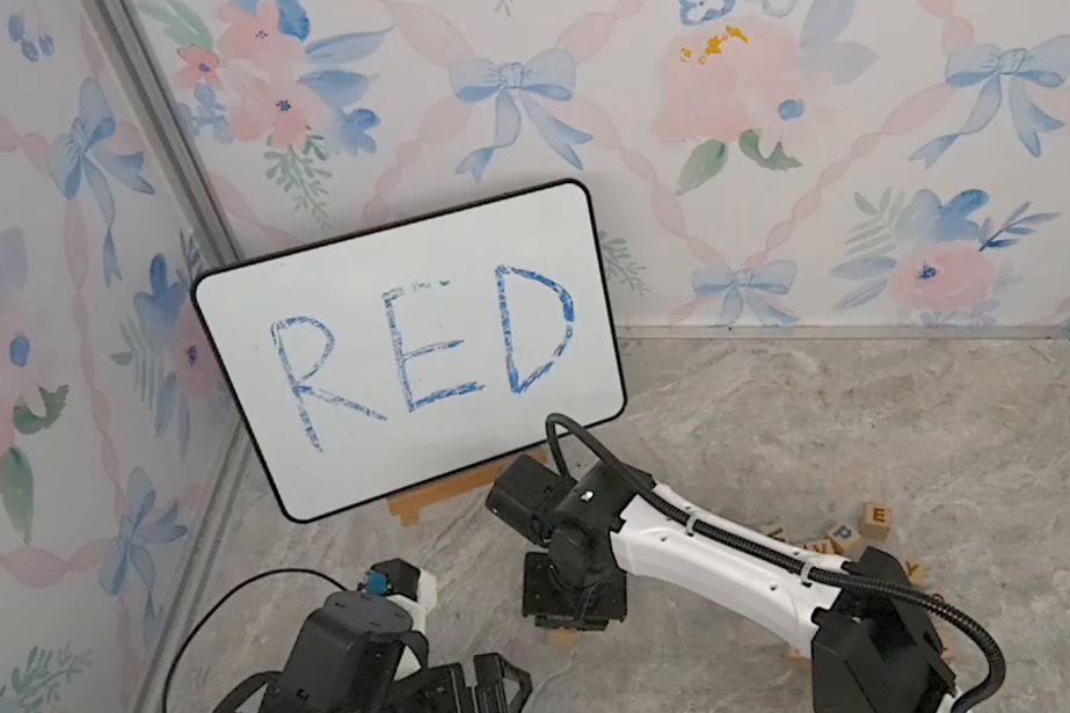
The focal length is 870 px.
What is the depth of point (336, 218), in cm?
112.9
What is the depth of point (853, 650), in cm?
56.8
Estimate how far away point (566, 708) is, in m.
0.897
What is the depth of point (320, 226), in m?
1.135
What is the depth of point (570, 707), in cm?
89.8
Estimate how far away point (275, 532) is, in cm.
103.3
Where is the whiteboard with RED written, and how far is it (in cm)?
(398, 356), 94.2 cm
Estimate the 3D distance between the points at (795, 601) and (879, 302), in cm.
74.9
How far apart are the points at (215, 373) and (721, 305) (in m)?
0.677
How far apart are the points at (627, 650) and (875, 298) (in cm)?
62.5
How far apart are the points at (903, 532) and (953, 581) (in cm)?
7.9
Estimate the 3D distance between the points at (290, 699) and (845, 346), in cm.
92.2
